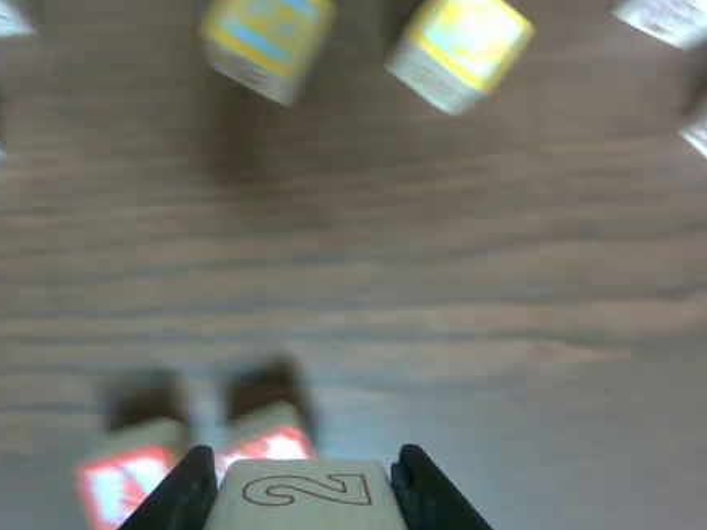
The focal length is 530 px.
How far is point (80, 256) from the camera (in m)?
0.200
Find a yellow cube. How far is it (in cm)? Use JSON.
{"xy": [464, 41], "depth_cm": 17.5}
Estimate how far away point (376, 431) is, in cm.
21.2
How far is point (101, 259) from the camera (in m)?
0.200
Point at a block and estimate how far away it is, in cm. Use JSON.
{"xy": [304, 524], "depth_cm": 6.9}
